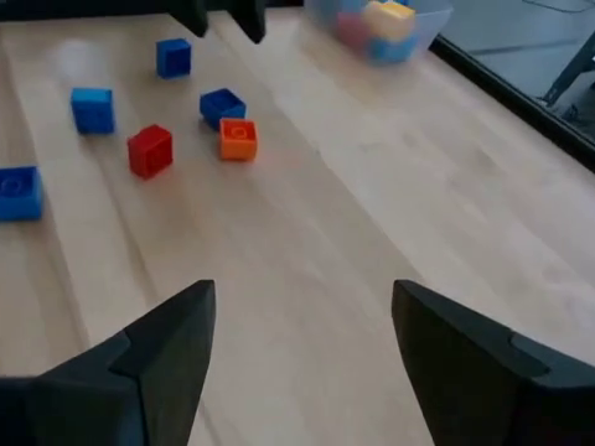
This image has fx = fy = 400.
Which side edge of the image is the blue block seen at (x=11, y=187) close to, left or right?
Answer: left
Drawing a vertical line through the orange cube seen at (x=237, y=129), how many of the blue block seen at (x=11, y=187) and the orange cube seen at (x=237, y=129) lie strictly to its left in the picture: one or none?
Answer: one
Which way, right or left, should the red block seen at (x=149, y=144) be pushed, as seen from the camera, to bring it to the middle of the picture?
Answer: right
